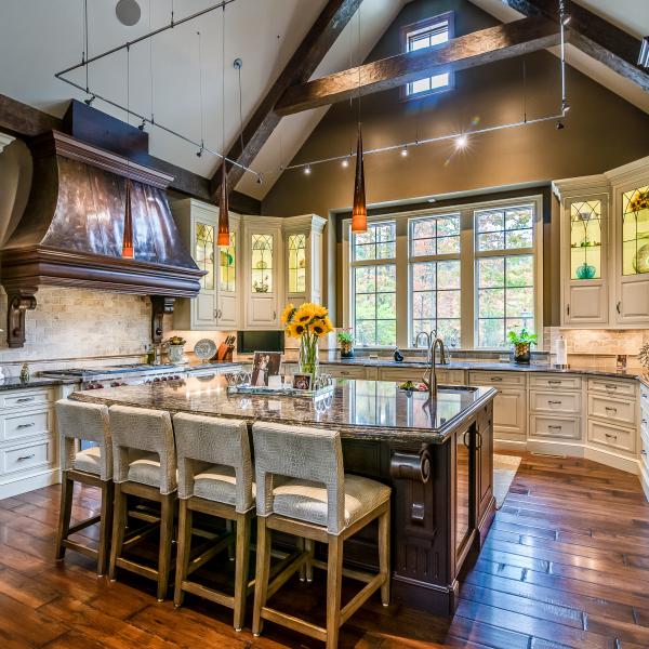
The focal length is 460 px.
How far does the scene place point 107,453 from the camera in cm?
258

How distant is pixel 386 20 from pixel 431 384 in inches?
227

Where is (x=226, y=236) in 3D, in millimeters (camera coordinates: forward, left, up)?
(3318, 708, 638)

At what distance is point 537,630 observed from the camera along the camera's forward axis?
6.93 ft

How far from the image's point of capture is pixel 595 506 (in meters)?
3.58

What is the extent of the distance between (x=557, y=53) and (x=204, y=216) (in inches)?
189

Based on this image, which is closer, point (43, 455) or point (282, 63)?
point (43, 455)

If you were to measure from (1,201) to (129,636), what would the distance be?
4087 mm

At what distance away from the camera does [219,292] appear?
6.43 meters

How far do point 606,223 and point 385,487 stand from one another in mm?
4167

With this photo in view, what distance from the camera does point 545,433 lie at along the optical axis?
507cm

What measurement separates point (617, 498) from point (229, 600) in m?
3.25

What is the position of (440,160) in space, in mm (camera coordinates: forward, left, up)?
(6156, -1560, 2199)

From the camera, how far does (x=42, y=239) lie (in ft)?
13.2

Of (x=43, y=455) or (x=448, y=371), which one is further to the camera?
(x=448, y=371)

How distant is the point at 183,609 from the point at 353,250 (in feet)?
18.4

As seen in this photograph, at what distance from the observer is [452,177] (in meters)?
6.06

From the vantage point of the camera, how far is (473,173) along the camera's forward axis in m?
5.94

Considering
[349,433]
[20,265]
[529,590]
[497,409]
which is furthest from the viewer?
[497,409]

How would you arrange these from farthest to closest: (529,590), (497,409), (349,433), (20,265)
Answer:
1. (497,409)
2. (20,265)
3. (529,590)
4. (349,433)

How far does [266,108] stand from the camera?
605cm

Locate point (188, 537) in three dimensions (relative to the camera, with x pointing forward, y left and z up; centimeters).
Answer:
(235, 70, -109)

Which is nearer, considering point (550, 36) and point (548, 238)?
point (550, 36)
